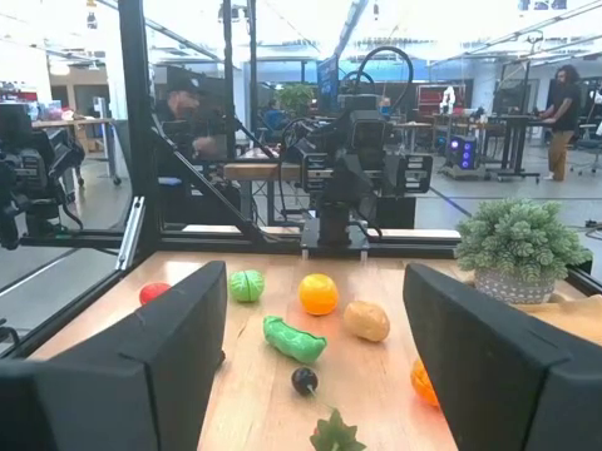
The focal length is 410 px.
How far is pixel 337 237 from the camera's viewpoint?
2.500 feet

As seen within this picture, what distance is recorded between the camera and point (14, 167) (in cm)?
71.3

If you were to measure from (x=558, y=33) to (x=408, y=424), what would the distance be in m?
5.750

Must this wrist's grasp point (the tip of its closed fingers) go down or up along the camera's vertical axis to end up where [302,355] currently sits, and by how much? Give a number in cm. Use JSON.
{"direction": "down", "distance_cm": 11.9}

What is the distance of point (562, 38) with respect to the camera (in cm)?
477.5

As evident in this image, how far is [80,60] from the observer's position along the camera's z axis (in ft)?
14.964

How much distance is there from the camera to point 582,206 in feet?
13.230

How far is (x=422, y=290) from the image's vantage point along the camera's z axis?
98mm

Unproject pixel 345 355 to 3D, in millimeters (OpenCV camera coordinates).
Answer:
(49, 145, 458)

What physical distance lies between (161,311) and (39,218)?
87.2 cm

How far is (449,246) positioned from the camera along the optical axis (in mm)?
777

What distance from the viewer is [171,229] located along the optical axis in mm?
842

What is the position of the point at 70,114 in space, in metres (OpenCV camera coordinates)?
(-2.498, -1.204, 4.234)

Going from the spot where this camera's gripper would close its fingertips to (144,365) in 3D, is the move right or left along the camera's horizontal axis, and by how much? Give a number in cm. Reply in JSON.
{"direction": "left", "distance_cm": 2.6}

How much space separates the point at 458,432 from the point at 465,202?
14.287ft

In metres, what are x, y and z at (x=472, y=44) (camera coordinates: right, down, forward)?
(1.967, -2.090, 4.770)

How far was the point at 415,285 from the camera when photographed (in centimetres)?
10.3

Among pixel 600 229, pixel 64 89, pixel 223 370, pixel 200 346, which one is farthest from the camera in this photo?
pixel 64 89

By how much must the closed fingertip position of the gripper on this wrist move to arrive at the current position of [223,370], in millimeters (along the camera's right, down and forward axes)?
(-86, 136, 317)

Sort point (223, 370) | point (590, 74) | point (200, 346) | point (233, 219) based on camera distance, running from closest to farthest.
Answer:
point (200, 346) → point (223, 370) → point (233, 219) → point (590, 74)

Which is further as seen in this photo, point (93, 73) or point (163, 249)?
point (93, 73)

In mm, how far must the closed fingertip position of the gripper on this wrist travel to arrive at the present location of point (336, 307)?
471

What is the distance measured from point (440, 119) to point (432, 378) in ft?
17.337

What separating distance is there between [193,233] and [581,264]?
68.3cm

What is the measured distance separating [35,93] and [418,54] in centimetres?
442.7

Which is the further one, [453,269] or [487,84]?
[487,84]

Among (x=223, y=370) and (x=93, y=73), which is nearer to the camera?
(x=223, y=370)
